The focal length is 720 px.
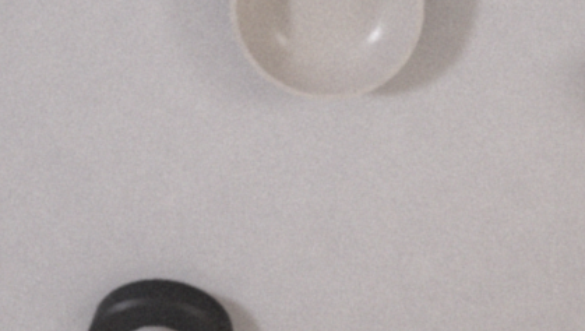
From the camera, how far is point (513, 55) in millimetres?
371

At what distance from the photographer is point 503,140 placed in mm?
399

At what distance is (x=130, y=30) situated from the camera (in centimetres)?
37.3

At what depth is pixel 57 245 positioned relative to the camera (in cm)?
44.8

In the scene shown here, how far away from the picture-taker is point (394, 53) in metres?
0.354

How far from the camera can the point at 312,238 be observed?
0.440 m

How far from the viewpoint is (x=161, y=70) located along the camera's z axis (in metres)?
0.384
